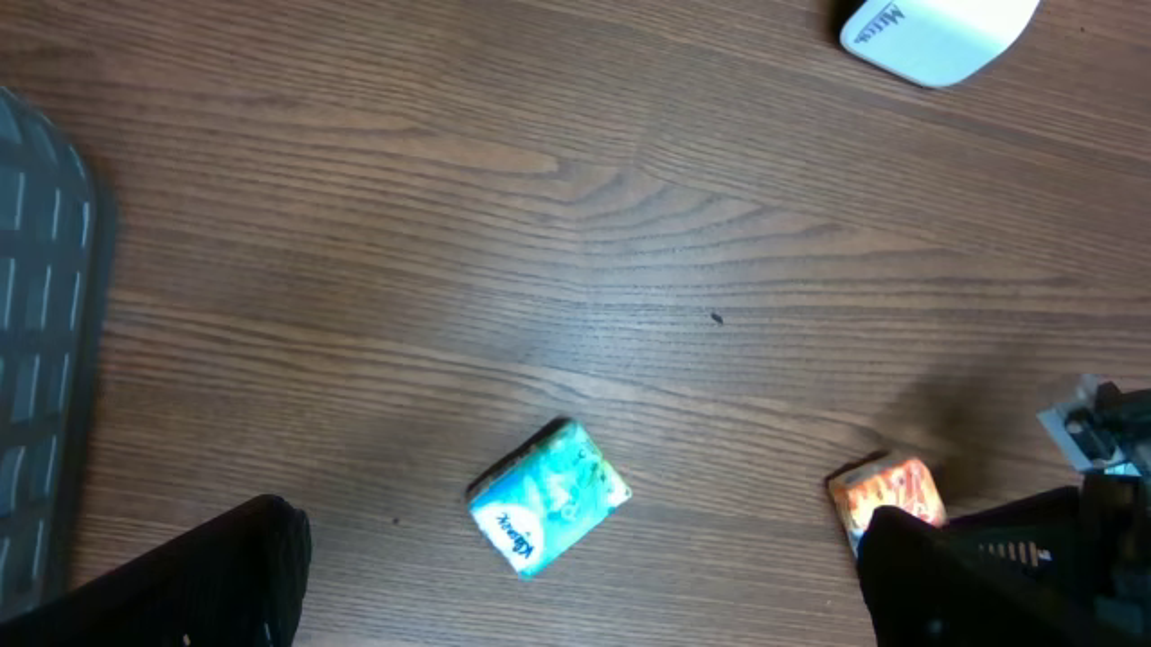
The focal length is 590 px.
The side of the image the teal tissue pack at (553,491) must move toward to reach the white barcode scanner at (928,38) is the right.
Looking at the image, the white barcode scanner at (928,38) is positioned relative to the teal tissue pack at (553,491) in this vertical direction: up.
